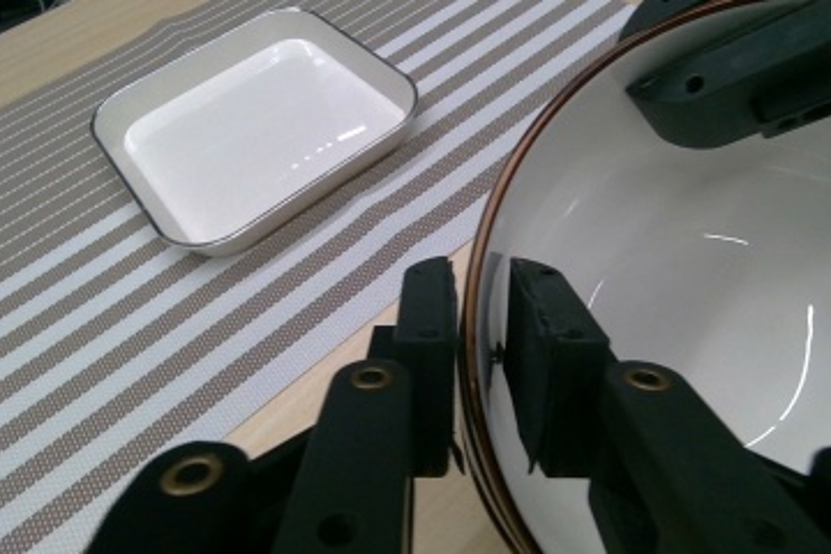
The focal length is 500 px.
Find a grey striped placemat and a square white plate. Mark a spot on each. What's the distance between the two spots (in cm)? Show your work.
Grey striped placemat: at (128, 340), depth ~ 22.7 cm
Square white plate: at (250, 125), depth ~ 29.4 cm
Gap across the image ~ 12.2 cm
Depth gap = 29.4 - 22.7 = 6.7 cm
Distance = sqrt(gap across the image**2 + depth gap**2) = sqrt(12.2**2 + 6.7**2) = 13.9 cm
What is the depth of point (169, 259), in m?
0.249
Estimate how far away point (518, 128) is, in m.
0.273
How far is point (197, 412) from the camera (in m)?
0.205
